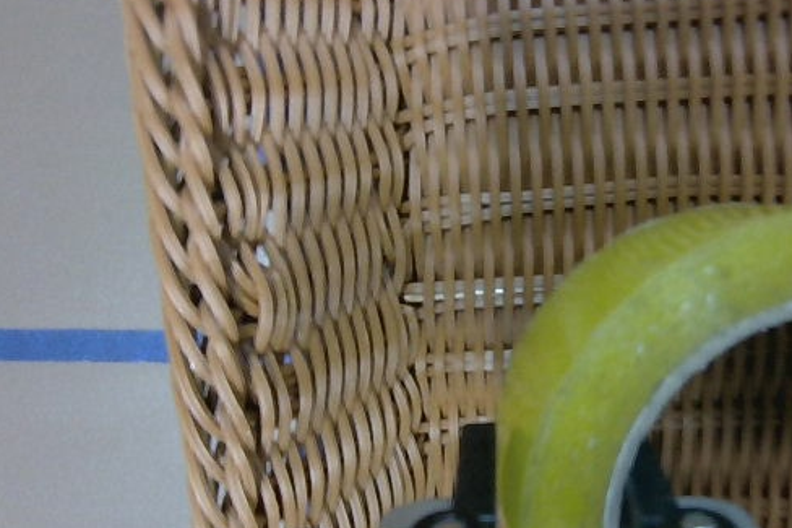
Centering the tool tip on the tape at pixel [698, 280] calls for a sideways translation of 2 centimeters to the right.
The camera sees the tape at pixel [698, 280] at a depth of 13 centimeters.
According to the wrist camera, the tape at pixel [698, 280] sits relative to the claw's center line at 4 centimeters up.
